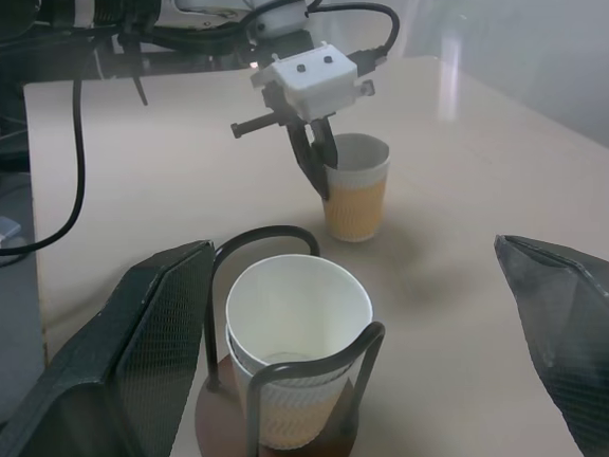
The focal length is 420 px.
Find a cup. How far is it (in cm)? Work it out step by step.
Pixel: (352, 208)
Endpoints: (347, 241), (362, 134)
Size in pixels = √((362 − 347)² + (241 − 134)²) = 108 px
True size ≈ 10.3 cm
Distance from the camera = focal length × true size / size in pixels = 420 × 10.3 / 108 = 40.1 cm
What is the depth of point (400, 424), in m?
0.275
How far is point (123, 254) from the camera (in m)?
0.377
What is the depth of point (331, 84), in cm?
27.2
